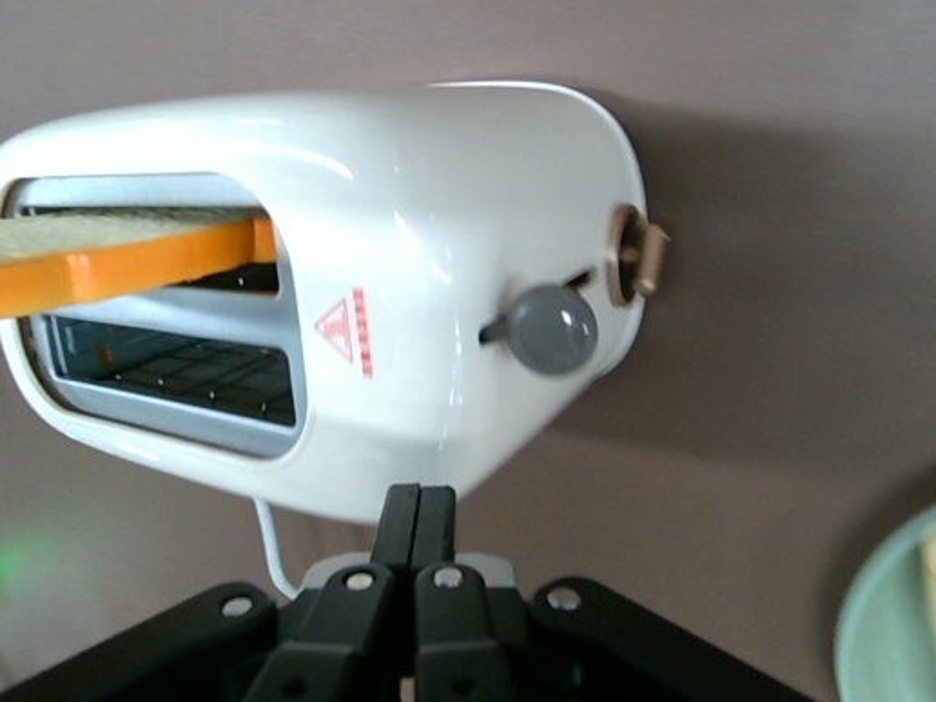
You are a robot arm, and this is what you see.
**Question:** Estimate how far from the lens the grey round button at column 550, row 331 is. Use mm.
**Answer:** about 175 millimeters

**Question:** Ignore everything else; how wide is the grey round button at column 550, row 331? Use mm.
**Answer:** about 23 millimeters

